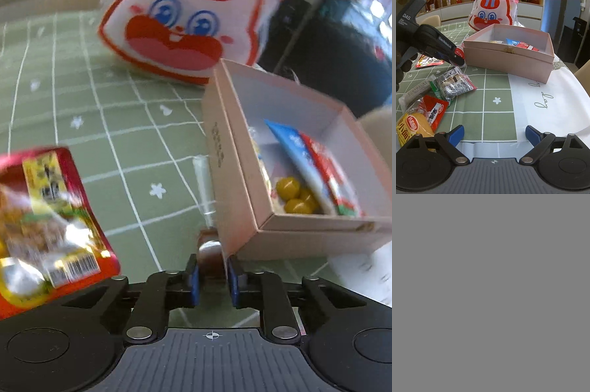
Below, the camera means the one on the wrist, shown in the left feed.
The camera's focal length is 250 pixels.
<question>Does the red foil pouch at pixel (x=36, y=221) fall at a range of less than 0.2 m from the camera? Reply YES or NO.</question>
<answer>YES</answer>
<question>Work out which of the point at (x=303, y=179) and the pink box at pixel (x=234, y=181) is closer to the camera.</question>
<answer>the pink box at pixel (x=234, y=181)</answer>
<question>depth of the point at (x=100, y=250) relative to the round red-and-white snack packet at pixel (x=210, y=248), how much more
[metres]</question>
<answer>0.032 m</answer>
